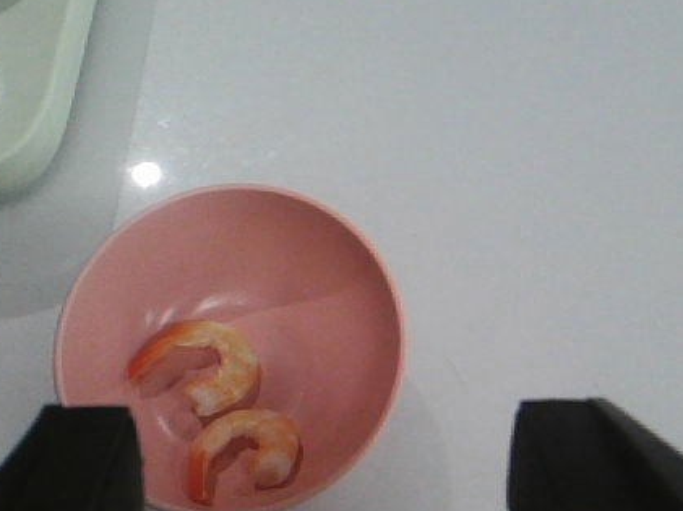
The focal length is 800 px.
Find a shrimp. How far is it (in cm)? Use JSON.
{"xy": [180, 346], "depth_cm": 35.2}
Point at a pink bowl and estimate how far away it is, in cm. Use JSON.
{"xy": [253, 257], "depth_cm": 35.7}
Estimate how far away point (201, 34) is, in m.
0.446
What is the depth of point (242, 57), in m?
0.438
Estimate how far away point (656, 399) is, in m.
0.350
